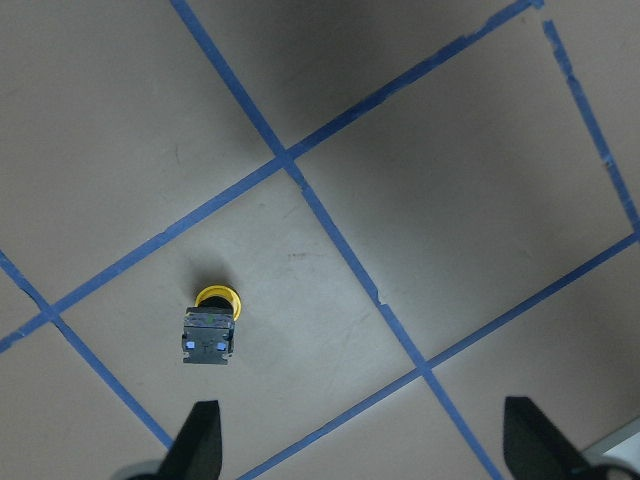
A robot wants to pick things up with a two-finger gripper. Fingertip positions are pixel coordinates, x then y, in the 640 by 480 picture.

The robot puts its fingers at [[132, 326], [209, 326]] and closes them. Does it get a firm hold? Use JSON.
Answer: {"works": false, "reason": "finger_hits_object"}

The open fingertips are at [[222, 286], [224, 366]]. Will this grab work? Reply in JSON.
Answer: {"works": true}

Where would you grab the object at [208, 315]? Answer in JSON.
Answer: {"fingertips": [[173, 324], [248, 325]]}

